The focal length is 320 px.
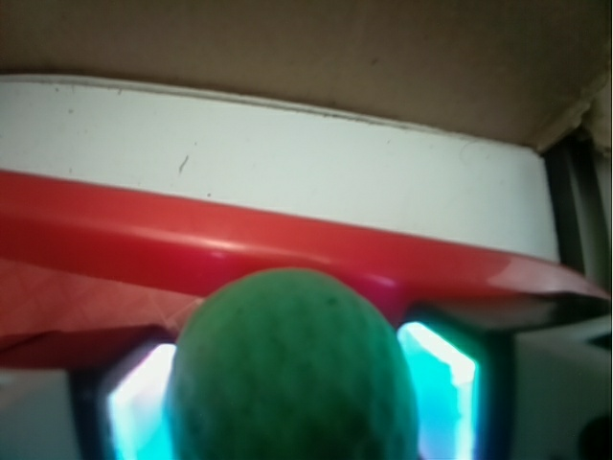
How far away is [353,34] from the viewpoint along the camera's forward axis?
0.245 feet

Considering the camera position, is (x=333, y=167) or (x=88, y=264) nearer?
(x=88, y=264)

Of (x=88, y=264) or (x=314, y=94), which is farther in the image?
(x=314, y=94)

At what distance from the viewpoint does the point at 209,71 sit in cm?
8.7

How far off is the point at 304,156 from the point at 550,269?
0.065 meters

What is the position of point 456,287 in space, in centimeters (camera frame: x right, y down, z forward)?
(3.2, 1.0, 6.1)

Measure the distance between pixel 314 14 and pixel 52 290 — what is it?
0.087 metres

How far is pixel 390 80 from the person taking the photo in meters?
0.085

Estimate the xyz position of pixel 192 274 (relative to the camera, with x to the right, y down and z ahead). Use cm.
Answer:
(-2.1, 0.8, 6.6)

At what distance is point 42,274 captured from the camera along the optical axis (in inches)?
2.72

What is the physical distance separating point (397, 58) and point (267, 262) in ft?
0.205

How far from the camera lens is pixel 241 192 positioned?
0.274ft

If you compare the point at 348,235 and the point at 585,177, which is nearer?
the point at 348,235

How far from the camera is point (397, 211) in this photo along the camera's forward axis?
0.285ft

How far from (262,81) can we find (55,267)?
2.83 inches

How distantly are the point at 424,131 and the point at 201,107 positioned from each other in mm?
69

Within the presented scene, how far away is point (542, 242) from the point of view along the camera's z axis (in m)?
0.089

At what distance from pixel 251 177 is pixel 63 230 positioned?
4.5 cm

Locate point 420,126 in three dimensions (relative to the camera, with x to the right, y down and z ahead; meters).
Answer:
(0.041, -0.034, 0.098)

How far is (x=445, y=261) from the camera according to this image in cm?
6.2

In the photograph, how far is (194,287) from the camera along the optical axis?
69 mm
